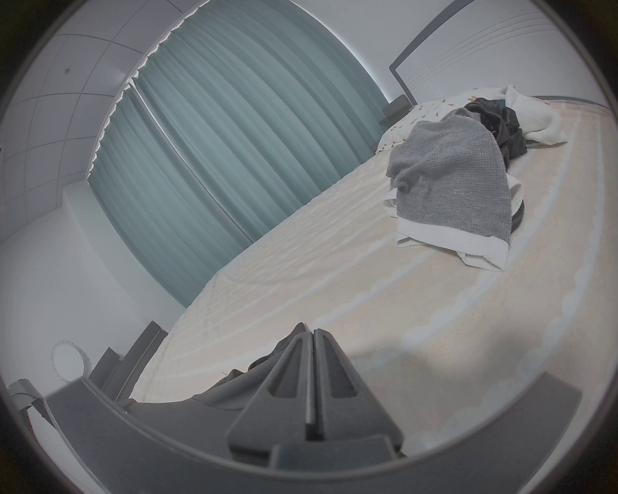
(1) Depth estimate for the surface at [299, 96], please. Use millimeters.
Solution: About 1044 mm.
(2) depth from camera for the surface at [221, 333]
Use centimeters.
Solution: About 35.0 cm.
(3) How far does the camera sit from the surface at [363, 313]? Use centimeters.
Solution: About 17.2 cm.
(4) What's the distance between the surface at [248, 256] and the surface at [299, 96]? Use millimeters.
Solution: About 1287 mm.
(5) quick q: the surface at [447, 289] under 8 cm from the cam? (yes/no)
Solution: No.
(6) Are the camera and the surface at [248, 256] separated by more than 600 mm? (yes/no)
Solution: Yes.
